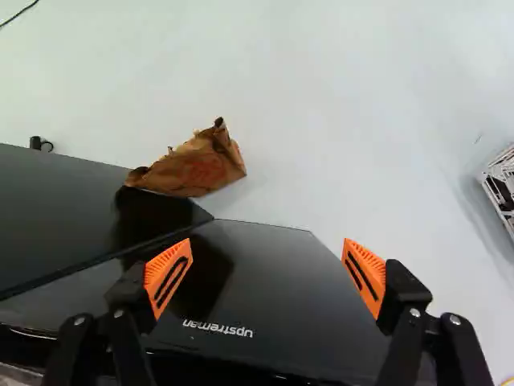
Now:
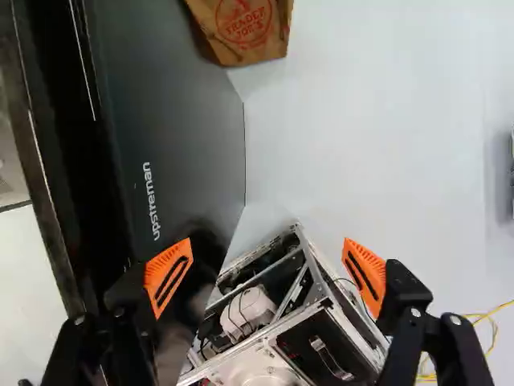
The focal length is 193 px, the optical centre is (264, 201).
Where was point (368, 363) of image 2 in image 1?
out of view
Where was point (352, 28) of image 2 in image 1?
[295, 140]
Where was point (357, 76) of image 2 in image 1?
[311, 174]
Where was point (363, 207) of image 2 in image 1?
hidden
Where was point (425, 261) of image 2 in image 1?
hidden
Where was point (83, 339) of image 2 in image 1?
on the gripper
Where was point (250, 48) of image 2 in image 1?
[214, 181]
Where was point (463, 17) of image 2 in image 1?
[386, 102]
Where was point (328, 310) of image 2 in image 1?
out of view
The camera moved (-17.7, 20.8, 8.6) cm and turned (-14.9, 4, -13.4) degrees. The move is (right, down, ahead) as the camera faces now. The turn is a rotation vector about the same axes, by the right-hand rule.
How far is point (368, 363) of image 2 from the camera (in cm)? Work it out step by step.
Match in image 1: out of view, so can't triangulate
Depth ≈ 51.2 cm
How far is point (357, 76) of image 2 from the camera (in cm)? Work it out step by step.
Match in image 1: (311, 174)
Lens distortion: small
Corrected for the turn = (311, 174) rotated by (14.9, -4, 13.4) degrees = (311, 132)
Parallax in y = 132 - 76 = 56 px
Pixels from centre = 132 - 201 = -69 px
Depth = (focal length * move down - pixels from centre * move ahead) / parallax = (193 * 20.8 - (-69) * 8.6) / 56 = (4014.4 - (-593.4)) / 56 = 4607.8 / 56 = 82.3 cm
